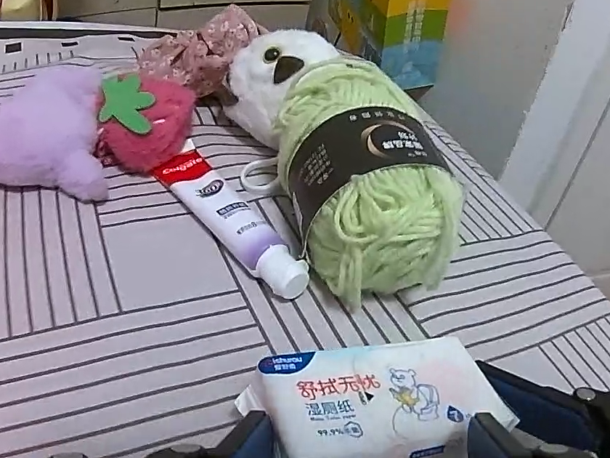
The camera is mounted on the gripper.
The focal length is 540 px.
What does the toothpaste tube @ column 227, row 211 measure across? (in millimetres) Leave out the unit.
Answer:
23
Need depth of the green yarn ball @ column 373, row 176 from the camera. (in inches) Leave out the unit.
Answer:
8.6
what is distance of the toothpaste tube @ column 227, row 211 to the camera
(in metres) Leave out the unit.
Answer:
0.255
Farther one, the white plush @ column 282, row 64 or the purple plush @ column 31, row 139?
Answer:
white plush
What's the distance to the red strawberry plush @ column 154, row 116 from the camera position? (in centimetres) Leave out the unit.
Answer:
26.8
